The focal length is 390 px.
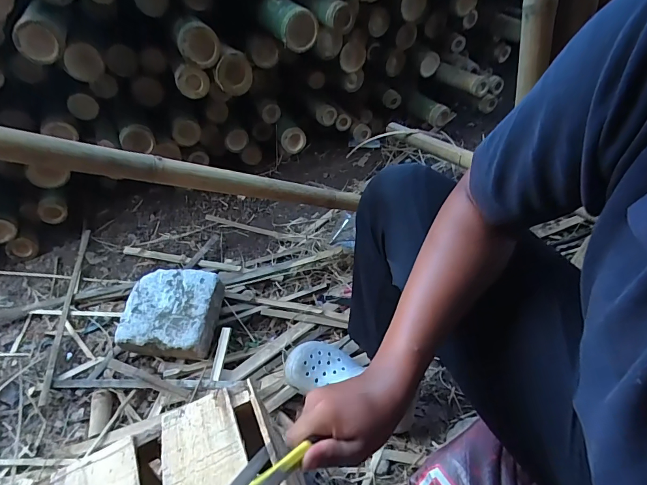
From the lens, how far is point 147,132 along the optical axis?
3.287 feet

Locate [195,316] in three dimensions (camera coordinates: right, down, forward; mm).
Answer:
(-286, 165, 862)

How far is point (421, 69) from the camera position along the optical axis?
4.318ft

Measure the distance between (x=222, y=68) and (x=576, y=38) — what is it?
843mm

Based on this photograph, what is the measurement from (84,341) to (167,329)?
27.1 cm

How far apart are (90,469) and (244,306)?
0.55m

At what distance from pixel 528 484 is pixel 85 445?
30.59 inches

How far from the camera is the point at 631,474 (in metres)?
0.25

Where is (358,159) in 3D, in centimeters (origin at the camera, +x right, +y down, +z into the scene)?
(12.7, -30.3, 140.4)

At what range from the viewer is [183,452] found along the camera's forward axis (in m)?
0.44

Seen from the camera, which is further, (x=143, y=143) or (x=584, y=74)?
(x=143, y=143)

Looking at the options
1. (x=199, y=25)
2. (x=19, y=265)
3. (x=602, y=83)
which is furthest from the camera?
(x=19, y=265)

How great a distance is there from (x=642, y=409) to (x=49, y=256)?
4.505ft

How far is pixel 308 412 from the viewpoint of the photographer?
367 millimetres

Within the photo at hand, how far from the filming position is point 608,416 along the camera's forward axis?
0.863 ft

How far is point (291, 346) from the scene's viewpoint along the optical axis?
2.913 feet

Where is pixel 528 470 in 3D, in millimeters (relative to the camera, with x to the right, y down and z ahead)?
(259, 289, 487)

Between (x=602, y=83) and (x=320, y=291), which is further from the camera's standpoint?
(x=320, y=291)

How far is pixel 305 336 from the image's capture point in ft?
2.98

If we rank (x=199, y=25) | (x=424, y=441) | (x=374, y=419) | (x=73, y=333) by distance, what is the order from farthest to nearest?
(x=73, y=333), (x=199, y=25), (x=424, y=441), (x=374, y=419)

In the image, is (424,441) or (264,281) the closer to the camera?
(424,441)

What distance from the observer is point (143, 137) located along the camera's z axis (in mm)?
1021

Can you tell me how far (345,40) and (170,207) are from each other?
2.442 ft
